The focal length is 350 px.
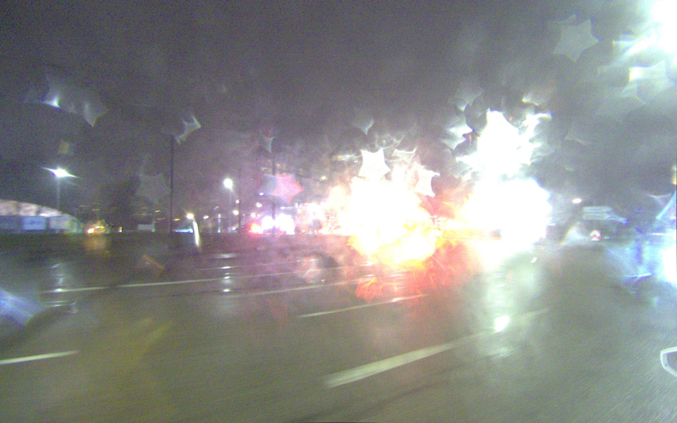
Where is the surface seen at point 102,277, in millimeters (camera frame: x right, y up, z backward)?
(-5853, -1489, -8495)

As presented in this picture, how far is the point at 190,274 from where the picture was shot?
9.13m

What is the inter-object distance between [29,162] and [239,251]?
7853cm

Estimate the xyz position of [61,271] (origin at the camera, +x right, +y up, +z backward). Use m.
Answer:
(-7.64, -1.51, -9.48)

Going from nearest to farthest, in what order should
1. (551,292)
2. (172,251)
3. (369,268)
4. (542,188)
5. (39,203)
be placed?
1. (551,292)
2. (369,268)
3. (172,251)
4. (542,188)
5. (39,203)

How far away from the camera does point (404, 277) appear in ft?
29.5

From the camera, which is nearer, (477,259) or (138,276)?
(138,276)

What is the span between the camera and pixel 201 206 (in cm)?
7197

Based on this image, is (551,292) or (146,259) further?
(146,259)

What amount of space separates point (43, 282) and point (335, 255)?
9.02 meters

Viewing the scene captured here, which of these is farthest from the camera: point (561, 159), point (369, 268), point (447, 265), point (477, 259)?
point (561, 159)

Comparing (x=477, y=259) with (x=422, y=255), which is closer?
(x=477, y=259)

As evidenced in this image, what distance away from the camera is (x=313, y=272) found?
31.6 feet

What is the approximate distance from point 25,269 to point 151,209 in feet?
216

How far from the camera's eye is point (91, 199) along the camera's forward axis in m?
62.6

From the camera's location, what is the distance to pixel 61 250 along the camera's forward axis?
14.6m

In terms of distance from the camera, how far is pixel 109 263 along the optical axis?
11.2m

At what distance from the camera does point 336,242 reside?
66.4 ft

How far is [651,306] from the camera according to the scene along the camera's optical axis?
6338 millimetres

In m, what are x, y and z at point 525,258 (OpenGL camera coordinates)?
(7.47, -1.73, -14.10)

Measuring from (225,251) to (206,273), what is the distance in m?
5.68

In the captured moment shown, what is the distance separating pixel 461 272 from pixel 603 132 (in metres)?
23.6

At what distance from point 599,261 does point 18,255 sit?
33831 mm
